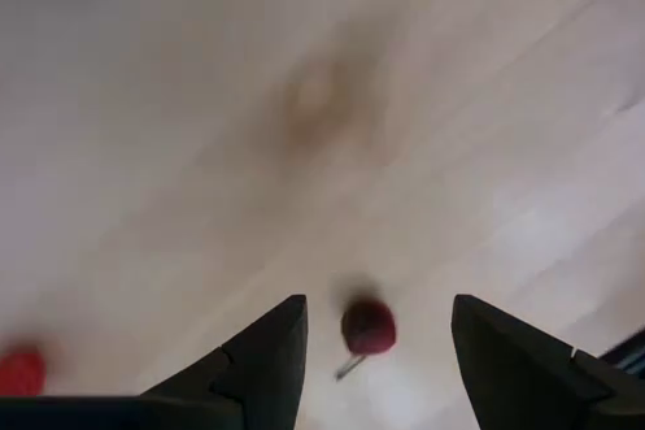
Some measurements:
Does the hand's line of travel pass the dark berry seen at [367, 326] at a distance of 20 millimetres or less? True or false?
False.
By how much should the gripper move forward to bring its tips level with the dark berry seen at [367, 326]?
5.4 centimetres.
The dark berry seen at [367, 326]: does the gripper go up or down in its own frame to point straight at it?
Down.
